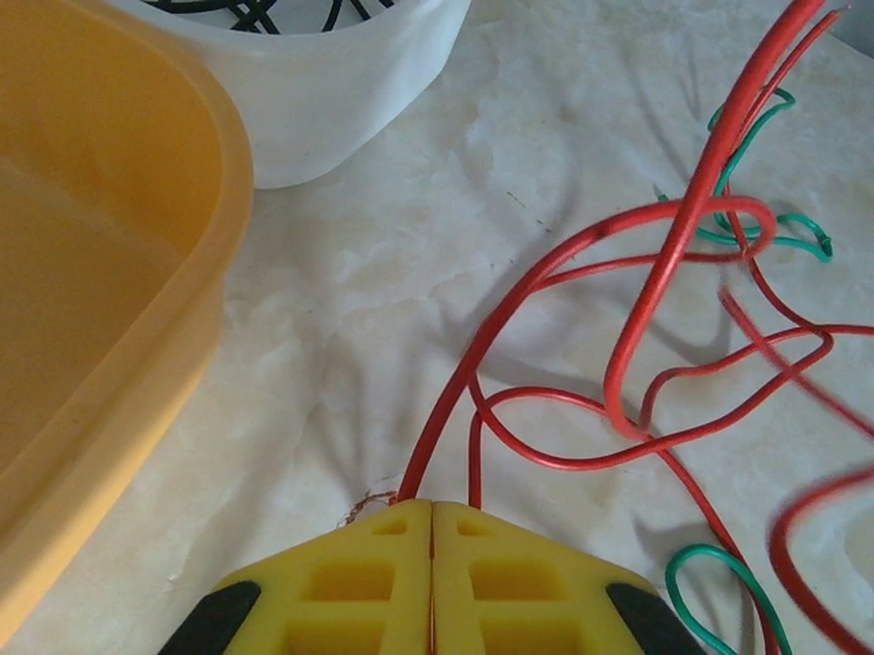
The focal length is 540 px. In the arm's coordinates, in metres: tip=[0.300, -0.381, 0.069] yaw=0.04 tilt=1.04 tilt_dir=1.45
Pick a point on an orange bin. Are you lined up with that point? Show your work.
Orange bin: at (126, 167)
Going straight down, the gripper lands at: (378, 570)
Error right in the image ≈ -0.079 m
Error up in the image ≈ 0.092 m
Image right, in the arm's axes = (cos(yaw), sin(yaw)) = (cos(0.04), sin(0.04)) = (0.999, 0.040)
Image up, in the arm's axes = (-sin(yaw), cos(yaw)) = (-0.040, 0.999)
Move = error right × image right + error up × image up = -0.079 × (0.999, 0.040) + 0.092 × (-0.040, 0.999) = (-0.083, 0.089) m
New position = tip + move = (0.300, -0.381) + (-0.083, 0.089) = (0.217, -0.292) m
Distance to move = √((-0.083)² + 0.089²) = 0.122 m
Lined up (within 0.02 m)? 0.122 ≥ 0.02, so no
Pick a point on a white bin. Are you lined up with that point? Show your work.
White bin: at (314, 94)
Going straight down, the gripper lands at: (378, 570)
Error right in the image ≈ -0.034 m
Error up in the image ≈ 0.109 m
Image right, in the arm's axes = (cos(yaw), sin(yaw)) = (cos(0.04), sin(0.04)) = (0.999, 0.040)
Image up, in the arm's axes = (-sin(yaw), cos(yaw)) = (-0.040, 0.999)
Move = error right × image right + error up × image up = -0.034 × (0.999, 0.040) + 0.109 × (-0.040, 0.999) = (-0.038, 0.108) m
New position = tip + move = (0.300, -0.381) + (-0.038, 0.108) = (0.262, -0.273) m
Distance to move = √((-0.038)² + 0.108²) = 0.114 m
Lined up (within 0.02 m)? 0.114 ≥ 0.02, so no
